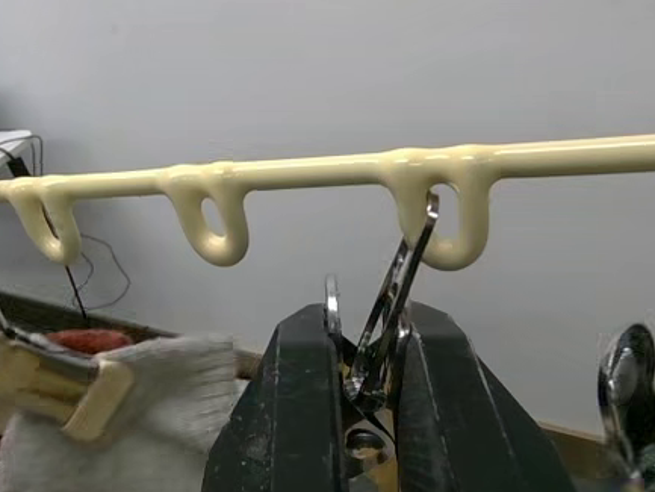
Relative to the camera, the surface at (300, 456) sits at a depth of 64 millimeters.
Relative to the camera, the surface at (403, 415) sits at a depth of 83 millimeters.
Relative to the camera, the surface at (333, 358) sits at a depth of 79 millimeters.
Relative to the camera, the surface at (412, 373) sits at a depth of 82 millimeters.
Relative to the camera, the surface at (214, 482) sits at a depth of 65 millimeters.
